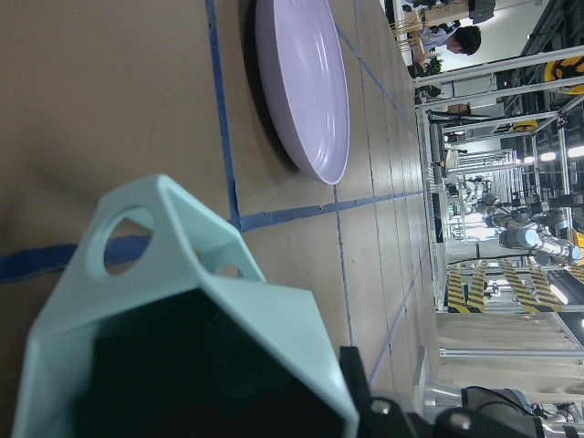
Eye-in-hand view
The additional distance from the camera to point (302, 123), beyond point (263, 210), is 79 mm.
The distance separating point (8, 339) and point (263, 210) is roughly 195 mm.
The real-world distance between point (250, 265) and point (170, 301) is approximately 97 mm.
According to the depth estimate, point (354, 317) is 525 mm from the camera.
